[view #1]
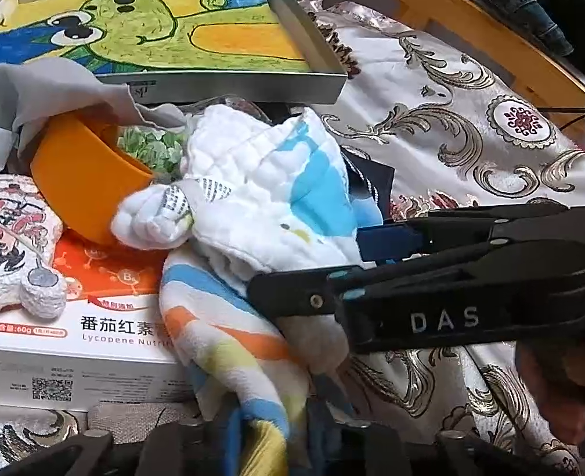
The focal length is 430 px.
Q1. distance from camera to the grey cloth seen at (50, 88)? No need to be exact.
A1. 0.19 m.

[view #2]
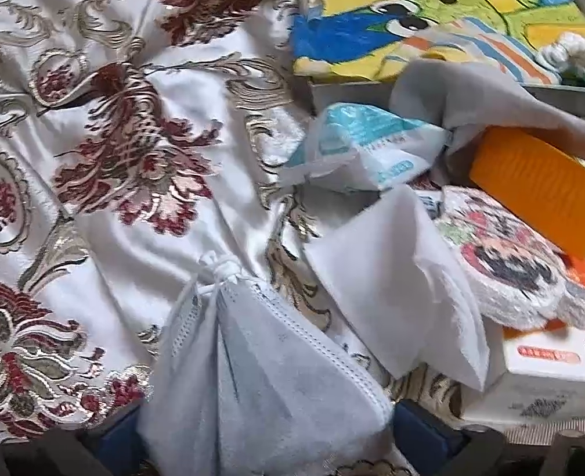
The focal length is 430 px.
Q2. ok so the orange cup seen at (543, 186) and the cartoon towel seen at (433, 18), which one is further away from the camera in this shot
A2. The cartoon towel.

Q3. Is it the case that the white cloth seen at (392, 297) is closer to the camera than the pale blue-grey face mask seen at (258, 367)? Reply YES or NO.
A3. NO.

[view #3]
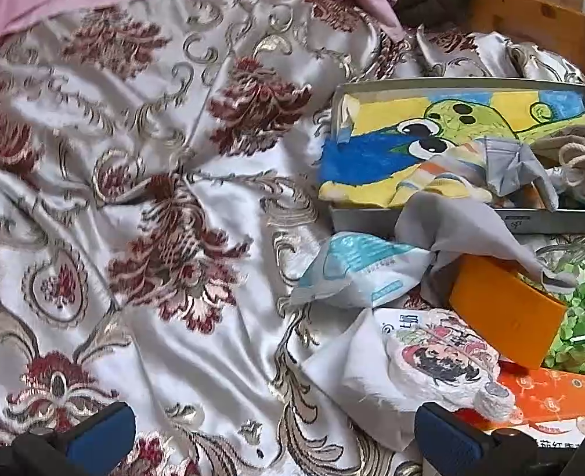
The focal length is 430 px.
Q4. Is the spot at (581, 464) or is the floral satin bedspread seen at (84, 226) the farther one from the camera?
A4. The floral satin bedspread seen at (84, 226).

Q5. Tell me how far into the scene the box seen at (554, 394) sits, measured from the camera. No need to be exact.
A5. 0.20 m.

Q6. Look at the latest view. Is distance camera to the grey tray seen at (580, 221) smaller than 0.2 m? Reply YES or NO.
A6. NO.

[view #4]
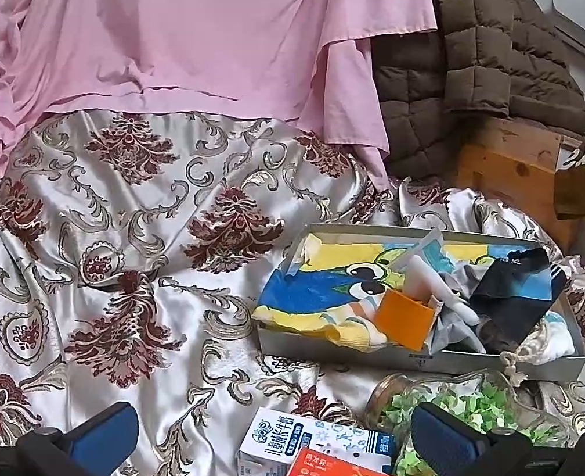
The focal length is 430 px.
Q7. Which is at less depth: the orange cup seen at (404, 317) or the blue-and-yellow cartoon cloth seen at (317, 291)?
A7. The orange cup.

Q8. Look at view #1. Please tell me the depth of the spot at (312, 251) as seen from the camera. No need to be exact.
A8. 0.19 m.

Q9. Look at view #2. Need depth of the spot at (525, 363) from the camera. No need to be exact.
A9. 0.14 m.

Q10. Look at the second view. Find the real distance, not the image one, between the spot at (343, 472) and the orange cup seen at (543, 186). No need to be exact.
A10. 0.16 m.

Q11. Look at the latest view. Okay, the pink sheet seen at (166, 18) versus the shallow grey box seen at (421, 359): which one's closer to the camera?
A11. The shallow grey box.

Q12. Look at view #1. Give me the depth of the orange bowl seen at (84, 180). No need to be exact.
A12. 0.18 m.

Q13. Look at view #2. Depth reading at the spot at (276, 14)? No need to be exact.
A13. 0.46 m.

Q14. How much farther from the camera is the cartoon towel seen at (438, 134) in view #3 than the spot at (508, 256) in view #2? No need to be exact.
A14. 0.33 m.

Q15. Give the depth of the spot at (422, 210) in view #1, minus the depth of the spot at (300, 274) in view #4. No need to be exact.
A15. -0.19 m.

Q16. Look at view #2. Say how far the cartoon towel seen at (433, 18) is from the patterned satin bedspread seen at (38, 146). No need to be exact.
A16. 0.40 m.

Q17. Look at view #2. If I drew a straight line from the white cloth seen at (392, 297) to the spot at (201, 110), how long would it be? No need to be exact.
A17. 0.23 m.

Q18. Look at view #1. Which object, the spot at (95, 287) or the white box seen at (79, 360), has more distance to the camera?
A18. The spot at (95, 287).

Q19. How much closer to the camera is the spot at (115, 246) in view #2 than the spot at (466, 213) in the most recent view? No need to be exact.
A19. 0.49 m.

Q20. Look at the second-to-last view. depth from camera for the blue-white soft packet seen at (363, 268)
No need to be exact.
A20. 0.28 m.

